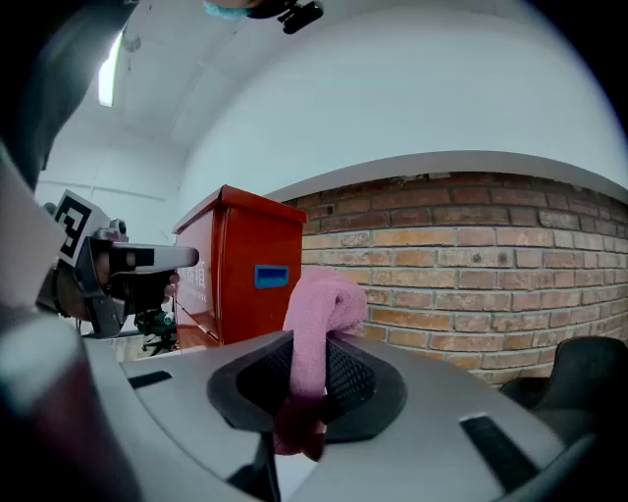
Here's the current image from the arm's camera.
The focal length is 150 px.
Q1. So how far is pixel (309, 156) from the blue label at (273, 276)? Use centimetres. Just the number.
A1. 37.8

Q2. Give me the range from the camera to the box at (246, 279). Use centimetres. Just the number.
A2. 20.3

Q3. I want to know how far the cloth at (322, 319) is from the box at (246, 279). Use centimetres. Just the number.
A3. 14.9

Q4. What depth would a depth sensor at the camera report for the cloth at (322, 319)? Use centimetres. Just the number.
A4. 9.3

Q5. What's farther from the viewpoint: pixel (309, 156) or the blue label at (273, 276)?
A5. pixel (309, 156)

